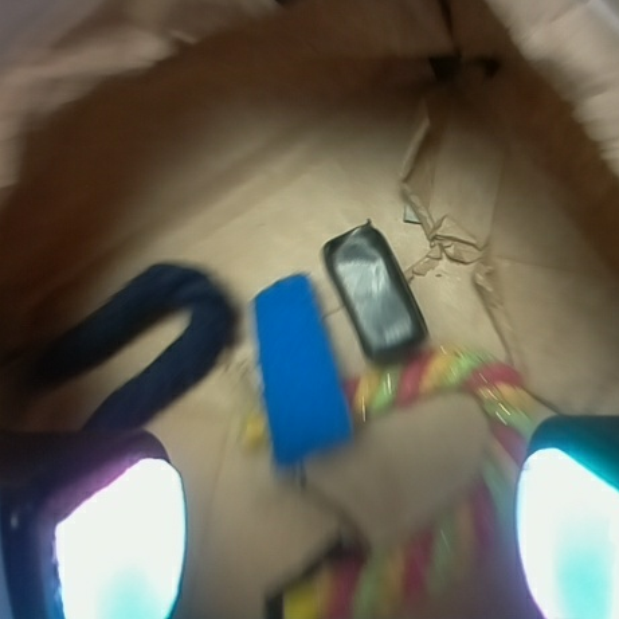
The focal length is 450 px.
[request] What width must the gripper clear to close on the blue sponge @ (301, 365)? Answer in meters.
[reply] 0.028 meters
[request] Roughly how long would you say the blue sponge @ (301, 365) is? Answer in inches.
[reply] 2.6 inches
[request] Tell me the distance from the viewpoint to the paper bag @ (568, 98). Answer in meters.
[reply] 0.096 meters
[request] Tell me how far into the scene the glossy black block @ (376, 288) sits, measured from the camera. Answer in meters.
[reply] 0.156 meters
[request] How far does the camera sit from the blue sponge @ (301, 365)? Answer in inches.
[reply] 6.3 inches
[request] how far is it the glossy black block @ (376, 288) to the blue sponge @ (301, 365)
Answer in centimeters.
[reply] 3.9 centimeters
